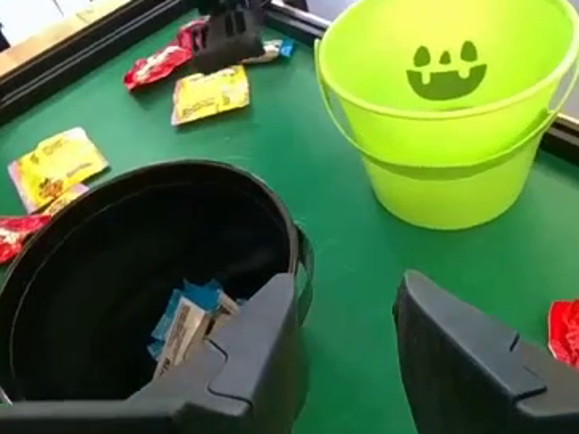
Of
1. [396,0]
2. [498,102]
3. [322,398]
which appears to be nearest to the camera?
[498,102]

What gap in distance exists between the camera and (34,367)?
250mm

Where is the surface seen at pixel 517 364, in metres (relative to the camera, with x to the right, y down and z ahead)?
(0.029, 0.019, 0.066)

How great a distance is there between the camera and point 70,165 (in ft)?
1.594

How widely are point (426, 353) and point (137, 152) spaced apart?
443mm

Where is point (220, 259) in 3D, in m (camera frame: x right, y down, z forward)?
(-0.042, 0.026, 0.325)

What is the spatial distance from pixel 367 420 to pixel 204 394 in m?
0.249

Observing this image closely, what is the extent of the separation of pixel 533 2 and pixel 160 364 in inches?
12.35

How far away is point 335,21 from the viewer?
33.0cm

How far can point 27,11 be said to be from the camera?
2.676 metres

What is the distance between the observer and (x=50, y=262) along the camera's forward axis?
0.901ft

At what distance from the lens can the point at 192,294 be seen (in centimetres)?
32.5

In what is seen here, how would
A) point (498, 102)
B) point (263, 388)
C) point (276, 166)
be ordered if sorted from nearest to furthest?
point (263, 388)
point (498, 102)
point (276, 166)

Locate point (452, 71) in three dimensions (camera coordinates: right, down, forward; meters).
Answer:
(0.122, -0.109, 0.381)

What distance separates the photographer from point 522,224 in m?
0.340

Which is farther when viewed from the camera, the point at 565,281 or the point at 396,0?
the point at 396,0

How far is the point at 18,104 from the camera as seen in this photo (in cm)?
57.7

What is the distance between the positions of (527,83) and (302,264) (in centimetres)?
22.3

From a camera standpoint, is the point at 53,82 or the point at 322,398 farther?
the point at 53,82

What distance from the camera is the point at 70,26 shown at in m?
0.671

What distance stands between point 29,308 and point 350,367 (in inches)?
6.94

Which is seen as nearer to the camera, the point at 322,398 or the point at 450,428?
the point at 450,428

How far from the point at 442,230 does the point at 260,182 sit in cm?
15.6
